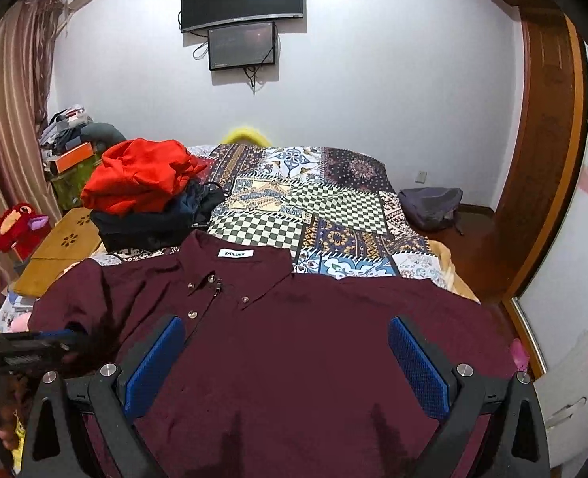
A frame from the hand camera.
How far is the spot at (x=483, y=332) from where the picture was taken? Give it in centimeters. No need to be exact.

~25 cm

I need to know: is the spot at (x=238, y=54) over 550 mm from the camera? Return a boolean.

True

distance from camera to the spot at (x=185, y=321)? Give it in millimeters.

~286 mm

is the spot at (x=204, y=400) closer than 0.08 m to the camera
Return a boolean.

False

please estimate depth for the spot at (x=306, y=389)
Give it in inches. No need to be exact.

~8 in

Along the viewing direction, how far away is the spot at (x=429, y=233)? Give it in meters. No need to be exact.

~1.43 m

